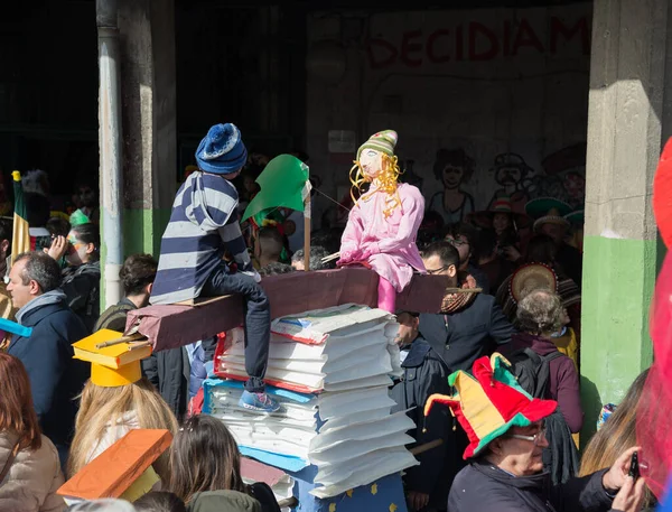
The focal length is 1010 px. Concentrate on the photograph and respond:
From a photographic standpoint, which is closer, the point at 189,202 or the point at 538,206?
the point at 189,202

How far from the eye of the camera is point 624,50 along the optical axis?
6.55 metres

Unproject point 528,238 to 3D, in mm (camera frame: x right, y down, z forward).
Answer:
(1988, -185, 10406)

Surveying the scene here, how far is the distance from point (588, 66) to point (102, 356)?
9465 mm

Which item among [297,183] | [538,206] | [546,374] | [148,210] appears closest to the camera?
[297,183]

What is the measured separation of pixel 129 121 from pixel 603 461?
4.40 metres

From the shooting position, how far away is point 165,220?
7.59 meters

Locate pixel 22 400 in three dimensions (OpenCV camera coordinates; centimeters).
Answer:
(-131, 60, 420)

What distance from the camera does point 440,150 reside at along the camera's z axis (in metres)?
13.0

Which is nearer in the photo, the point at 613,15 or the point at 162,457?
the point at 162,457

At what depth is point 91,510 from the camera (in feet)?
9.75

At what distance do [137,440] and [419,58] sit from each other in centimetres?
978

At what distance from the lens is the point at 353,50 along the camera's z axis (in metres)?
13.0

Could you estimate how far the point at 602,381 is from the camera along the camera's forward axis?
676cm

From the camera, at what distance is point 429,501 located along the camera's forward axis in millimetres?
5828

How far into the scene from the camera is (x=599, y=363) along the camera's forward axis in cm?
678

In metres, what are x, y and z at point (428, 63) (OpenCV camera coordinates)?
(1.18, -2.47, 12.88)

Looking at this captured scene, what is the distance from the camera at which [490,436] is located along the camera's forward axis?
12.7 feet

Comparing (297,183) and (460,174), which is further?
(460,174)

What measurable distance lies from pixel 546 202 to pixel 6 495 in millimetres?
8085

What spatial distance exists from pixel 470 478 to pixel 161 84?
4551 millimetres

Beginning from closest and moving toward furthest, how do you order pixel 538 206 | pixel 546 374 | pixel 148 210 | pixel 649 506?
pixel 649 506
pixel 546 374
pixel 148 210
pixel 538 206

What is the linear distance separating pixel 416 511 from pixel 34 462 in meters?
2.36
